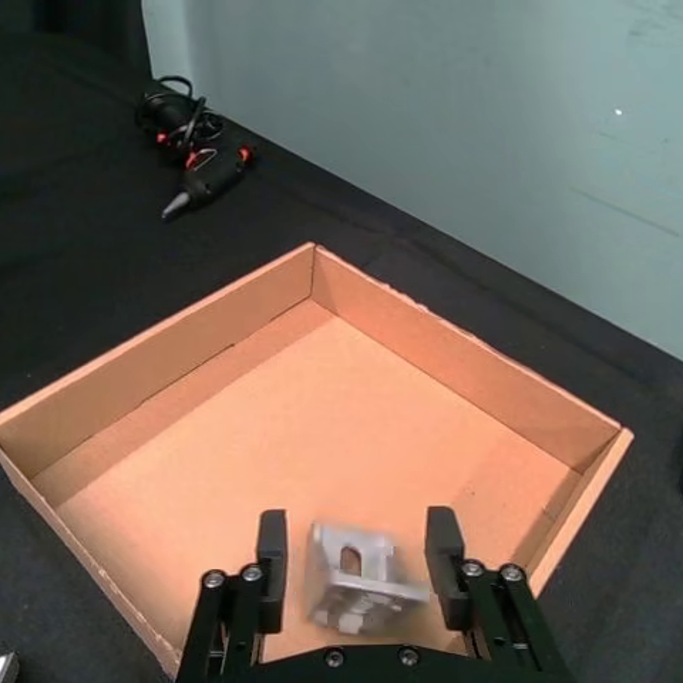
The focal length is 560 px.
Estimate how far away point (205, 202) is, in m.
0.433
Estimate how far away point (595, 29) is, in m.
0.534
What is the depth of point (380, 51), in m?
0.715
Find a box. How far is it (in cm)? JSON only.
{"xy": [308, 392], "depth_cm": 30.5}
